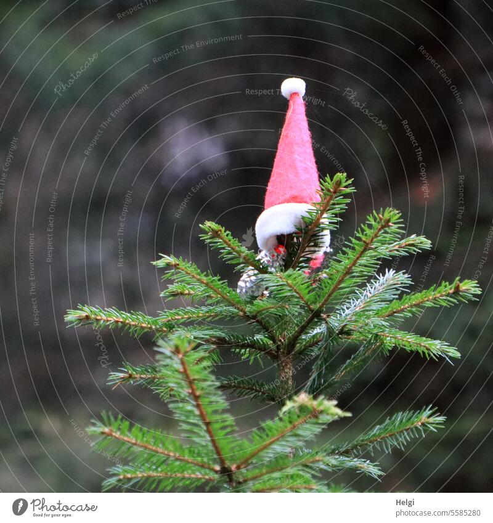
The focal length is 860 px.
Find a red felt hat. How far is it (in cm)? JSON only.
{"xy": [291, 175], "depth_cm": 75.8}
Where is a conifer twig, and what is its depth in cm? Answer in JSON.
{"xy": [340, 280], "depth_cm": 64.3}
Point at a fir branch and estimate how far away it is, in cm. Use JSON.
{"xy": [313, 466], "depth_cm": 61.7}
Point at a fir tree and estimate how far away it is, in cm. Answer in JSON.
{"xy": [281, 337], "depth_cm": 69.5}
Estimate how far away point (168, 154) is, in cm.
100.1
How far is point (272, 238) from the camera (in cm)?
73.9
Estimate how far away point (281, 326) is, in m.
0.692
